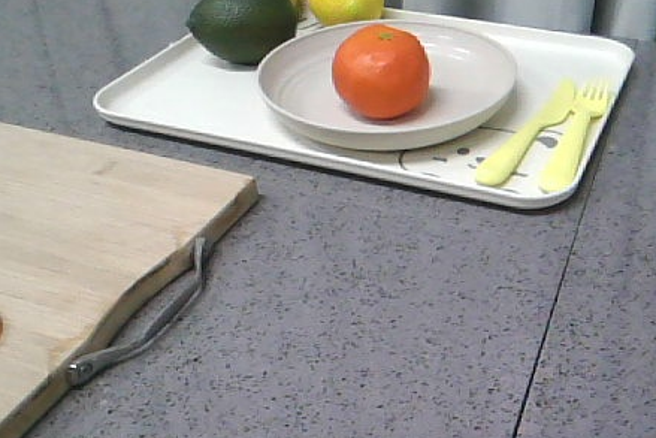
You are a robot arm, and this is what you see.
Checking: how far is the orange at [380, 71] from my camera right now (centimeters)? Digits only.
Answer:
51.7
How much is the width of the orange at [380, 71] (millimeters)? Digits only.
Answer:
69
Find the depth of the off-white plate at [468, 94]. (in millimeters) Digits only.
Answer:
590
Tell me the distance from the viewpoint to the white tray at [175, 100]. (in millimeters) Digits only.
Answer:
588
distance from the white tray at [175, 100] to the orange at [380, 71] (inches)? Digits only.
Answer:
7.1
